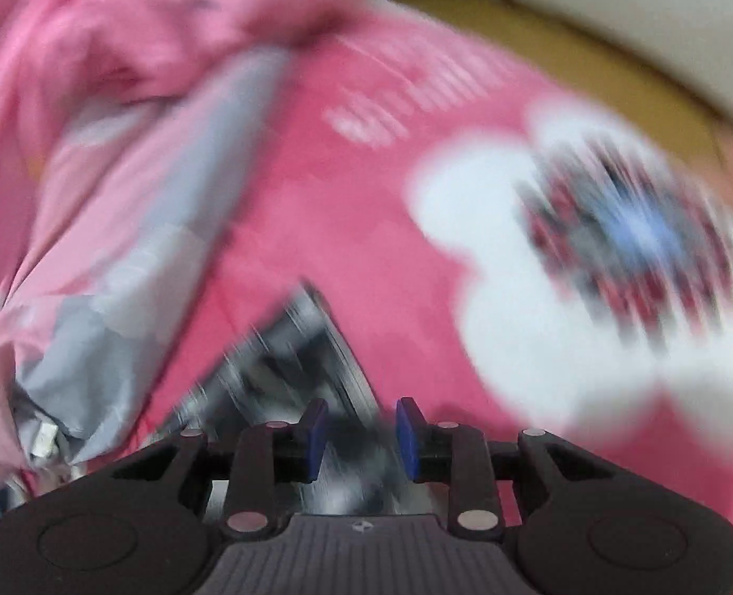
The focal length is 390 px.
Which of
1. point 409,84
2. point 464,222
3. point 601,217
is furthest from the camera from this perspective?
point 409,84

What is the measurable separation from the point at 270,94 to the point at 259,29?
0.100m

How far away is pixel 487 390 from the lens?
0.616 feet

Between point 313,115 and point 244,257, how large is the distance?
171 mm

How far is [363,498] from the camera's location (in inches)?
7.42

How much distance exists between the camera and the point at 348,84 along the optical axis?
0.372 metres

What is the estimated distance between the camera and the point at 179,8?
33.8 centimetres

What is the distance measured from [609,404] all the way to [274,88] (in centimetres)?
43.0

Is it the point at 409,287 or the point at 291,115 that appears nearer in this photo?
the point at 409,287

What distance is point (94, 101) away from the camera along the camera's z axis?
1.244 ft

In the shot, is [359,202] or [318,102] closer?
[359,202]

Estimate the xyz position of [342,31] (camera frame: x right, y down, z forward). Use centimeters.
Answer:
(-3.1, -36.1, 44.3)

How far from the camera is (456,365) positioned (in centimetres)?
20.1

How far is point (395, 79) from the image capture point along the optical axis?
1.123 feet

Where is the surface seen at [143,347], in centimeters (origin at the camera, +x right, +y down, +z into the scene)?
(-18.4, 4.1, 28.6)

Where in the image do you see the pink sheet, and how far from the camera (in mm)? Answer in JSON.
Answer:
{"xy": [340, 227], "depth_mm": 282}

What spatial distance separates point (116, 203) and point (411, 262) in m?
0.292

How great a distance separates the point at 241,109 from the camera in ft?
1.163
